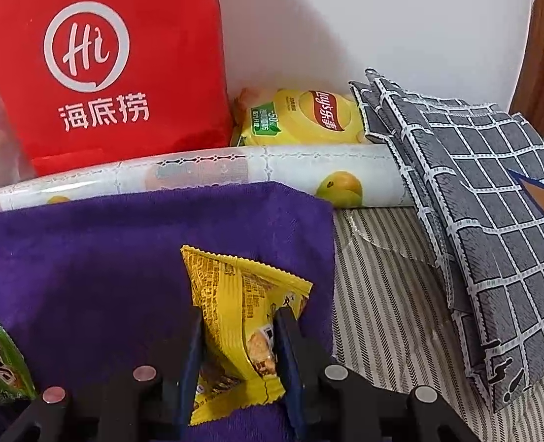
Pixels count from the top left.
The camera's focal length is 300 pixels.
- viewer distance to the yellow packet at [238, 316]: 4.1 in
- range to the red bag at [104, 39]: 7.2 in
- camera-to-towel at [95, 281] distance: 7.9 in
- depth reading for the folded checked cloth at [489, 232]: 7.8 in
- closer to viewer the roll at [194, 180] vs the surface at [266, 289]: The surface at [266, 289]
